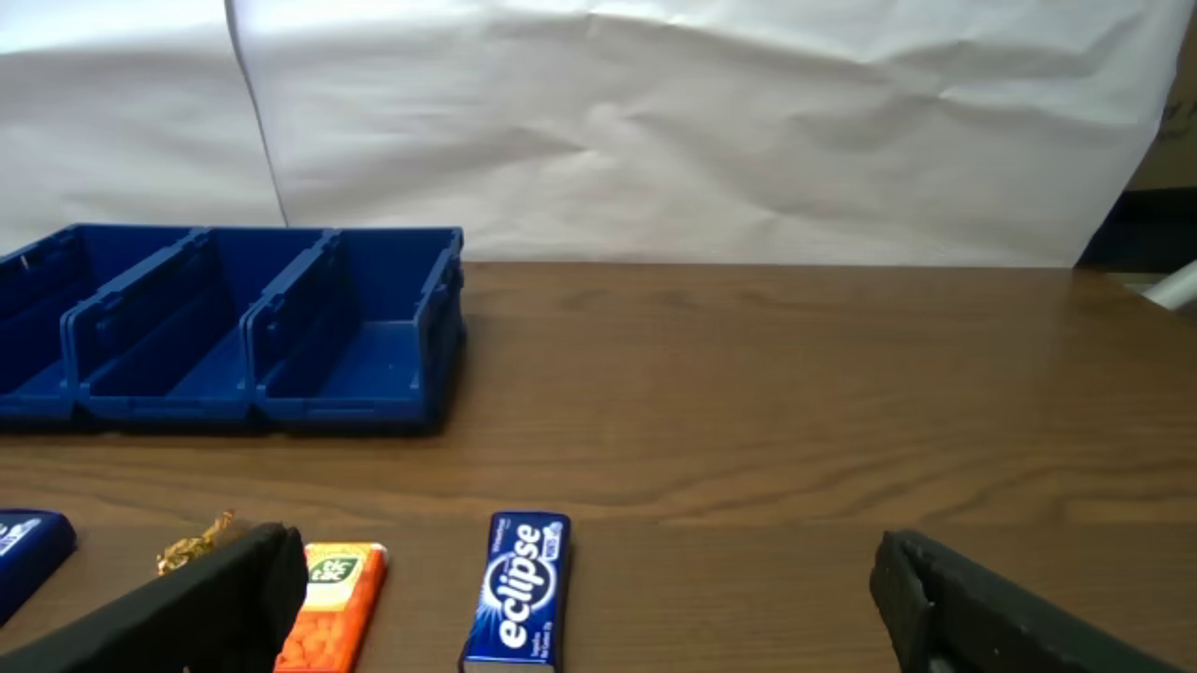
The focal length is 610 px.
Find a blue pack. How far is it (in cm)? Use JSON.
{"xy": [513, 642], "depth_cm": 23.7}
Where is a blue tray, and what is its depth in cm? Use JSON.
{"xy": [201, 326], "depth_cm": 44.2}
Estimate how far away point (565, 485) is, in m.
0.343
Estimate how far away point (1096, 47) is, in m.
0.512
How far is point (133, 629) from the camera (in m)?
0.063
